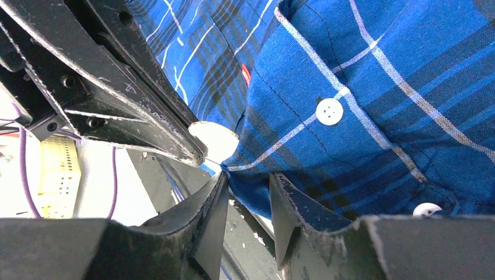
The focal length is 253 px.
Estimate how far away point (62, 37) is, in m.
0.108
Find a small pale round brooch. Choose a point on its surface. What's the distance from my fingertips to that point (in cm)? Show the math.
Where the fingertips would meet: at (248, 173), depth ≈ 14.9 cm
Small pale round brooch: at (213, 140), depth ≈ 13.4 cm
Ahead = object depth − fingertip depth = 13.4 − 14.9 = -1.5 cm
Right of the fingertips ≈ -1.9 cm
Down from the fingertips ≈ -2.0 cm
Distance = √(ahead² + right² + down²) = √((-1.5)² + (-1.9)² + (-2.0)²) = 3.1 cm
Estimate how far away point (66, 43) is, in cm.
10.9
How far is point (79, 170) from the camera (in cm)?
64.8
